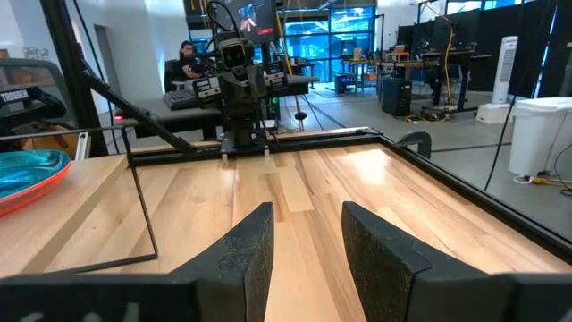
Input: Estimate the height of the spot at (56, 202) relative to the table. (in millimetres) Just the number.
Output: 155
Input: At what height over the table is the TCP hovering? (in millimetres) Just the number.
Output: 193
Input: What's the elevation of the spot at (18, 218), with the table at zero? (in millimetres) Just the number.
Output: 156
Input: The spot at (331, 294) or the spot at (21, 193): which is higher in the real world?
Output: spot at (21, 193)
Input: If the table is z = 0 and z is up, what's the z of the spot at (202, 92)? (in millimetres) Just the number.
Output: 181
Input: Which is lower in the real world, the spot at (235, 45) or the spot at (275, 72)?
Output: spot at (275, 72)
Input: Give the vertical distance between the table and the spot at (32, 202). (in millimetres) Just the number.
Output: 157
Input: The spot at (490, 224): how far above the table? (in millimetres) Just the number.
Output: 0
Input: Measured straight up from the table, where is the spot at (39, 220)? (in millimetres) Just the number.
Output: 155
